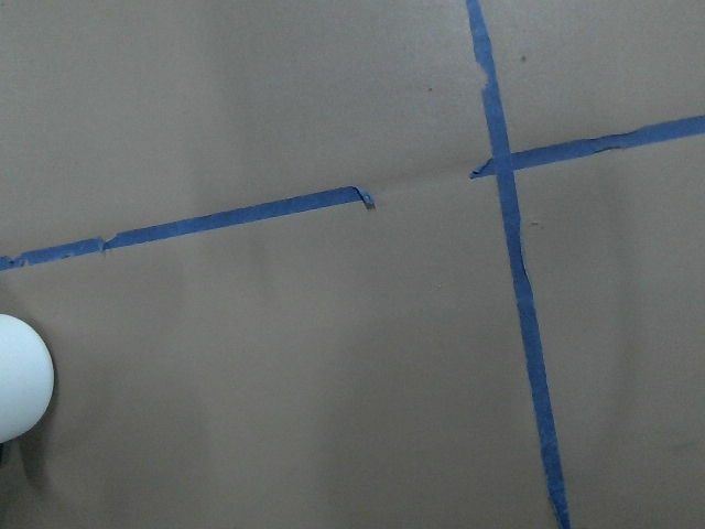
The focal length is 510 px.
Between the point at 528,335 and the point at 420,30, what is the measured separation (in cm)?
19.3

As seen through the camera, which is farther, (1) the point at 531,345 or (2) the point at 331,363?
(2) the point at 331,363

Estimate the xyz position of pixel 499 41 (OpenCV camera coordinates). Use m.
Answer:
(0.085, -0.130, 0.298)

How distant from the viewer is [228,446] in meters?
0.333

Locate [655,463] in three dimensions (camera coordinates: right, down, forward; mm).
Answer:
(168, 111, 281)

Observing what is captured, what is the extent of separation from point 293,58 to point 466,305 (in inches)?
7.42

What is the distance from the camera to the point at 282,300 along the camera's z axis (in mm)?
326

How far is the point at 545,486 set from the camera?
0.293 metres

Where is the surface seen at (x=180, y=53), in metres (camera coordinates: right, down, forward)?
(-0.116, -0.140, 0.339)

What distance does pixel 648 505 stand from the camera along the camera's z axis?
28.2cm

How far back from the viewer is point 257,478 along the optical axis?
330mm

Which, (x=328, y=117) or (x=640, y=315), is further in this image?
(x=328, y=117)

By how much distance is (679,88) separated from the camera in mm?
278

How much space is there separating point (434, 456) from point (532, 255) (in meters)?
0.133

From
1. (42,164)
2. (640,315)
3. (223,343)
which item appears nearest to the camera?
(640,315)

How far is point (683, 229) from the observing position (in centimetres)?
27.8

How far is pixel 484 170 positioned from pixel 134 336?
253 mm

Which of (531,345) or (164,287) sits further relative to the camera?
(164,287)

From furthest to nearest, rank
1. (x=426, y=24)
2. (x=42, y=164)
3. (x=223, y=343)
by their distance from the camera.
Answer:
(x=42, y=164) → (x=223, y=343) → (x=426, y=24)

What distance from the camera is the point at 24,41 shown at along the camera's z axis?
36.4 centimetres

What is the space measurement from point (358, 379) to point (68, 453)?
217 mm

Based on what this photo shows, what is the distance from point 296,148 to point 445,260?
117 millimetres

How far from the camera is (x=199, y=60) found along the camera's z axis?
0.336 metres
